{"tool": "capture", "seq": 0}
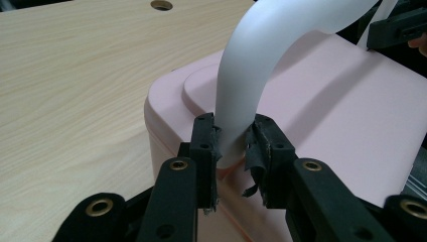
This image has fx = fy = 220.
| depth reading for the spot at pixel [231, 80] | 8.3 cm. |
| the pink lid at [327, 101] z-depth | 16.8 cm. |
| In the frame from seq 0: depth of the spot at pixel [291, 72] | 18.7 cm. |
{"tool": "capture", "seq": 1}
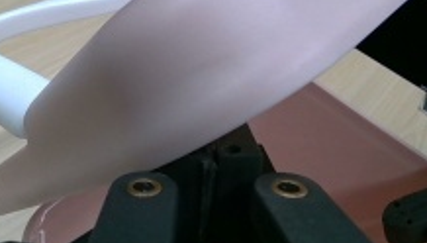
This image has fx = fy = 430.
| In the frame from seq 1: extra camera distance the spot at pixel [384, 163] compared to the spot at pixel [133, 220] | 23.3 cm. |
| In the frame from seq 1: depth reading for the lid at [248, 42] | 7.5 cm. |
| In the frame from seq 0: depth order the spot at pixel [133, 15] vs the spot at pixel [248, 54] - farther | The spot at pixel [133, 15]. |
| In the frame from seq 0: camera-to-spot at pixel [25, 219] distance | 21.1 cm. |
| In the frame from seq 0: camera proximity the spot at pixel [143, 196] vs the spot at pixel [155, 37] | The spot at pixel [143, 196]. |
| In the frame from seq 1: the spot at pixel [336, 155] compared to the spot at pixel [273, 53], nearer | The spot at pixel [273, 53]. |
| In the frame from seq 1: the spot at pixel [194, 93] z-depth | 7.6 cm. |
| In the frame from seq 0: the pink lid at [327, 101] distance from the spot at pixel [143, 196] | 15.3 cm. |
